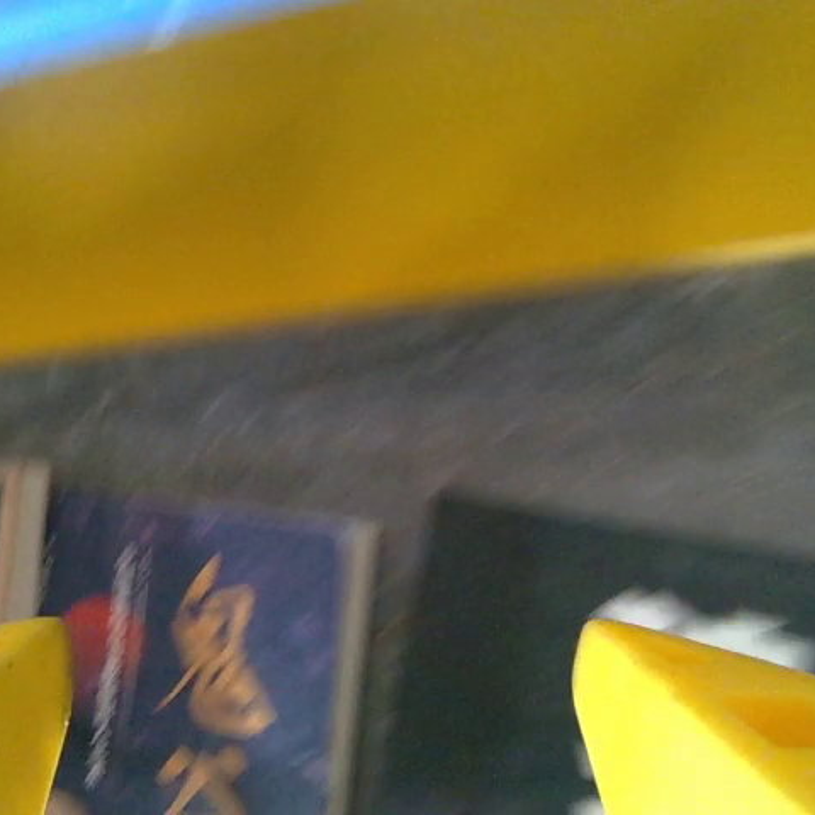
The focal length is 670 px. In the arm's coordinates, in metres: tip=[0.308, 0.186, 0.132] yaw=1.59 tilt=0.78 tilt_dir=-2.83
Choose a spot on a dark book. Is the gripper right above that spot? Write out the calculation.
Dark book: pixel (517, 576)
Where the gripper would land: (422, 623)
Gap right in the picture ≈ 0.026 m
Gap up in the picture ≈ 0.012 m
Picture right, in the arm's axes = (cos(yaw), sin(yaw)) = (cos(1.59), sin(1.59)) = (-0.019, 1.000)
Picture up, in the arm's axes = (-sin(yaw), cos(yaw)) = (-1.000, -0.019)
Move = gap right · picture right + gap up · picture up = 0.026 · (-0.019, 1.000) + 0.012 · (-1.000, -0.019) = (-0.012, 0.026) m
Goal = tip + move = (0.308, 0.186) + (-0.012, 0.026) = (0.296, 0.212) m
Distance to move = √((-0.012)² + 0.026²) = 0.029 m
Lined up (within 0.02 m)? 0.029 ≥ 0.02, so no
